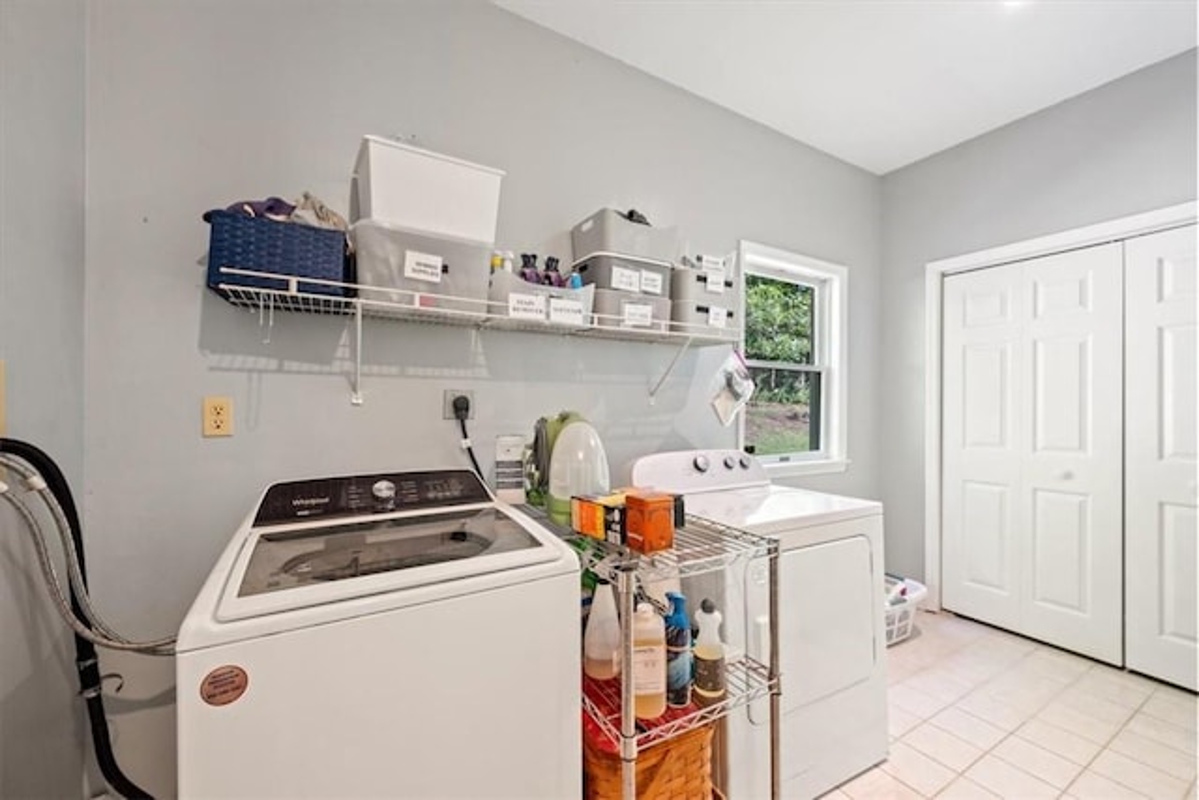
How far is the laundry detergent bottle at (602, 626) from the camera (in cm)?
129.5
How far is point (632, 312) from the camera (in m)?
1.792
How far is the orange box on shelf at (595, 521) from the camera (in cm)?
120.1
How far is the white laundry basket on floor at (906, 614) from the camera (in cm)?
270.1
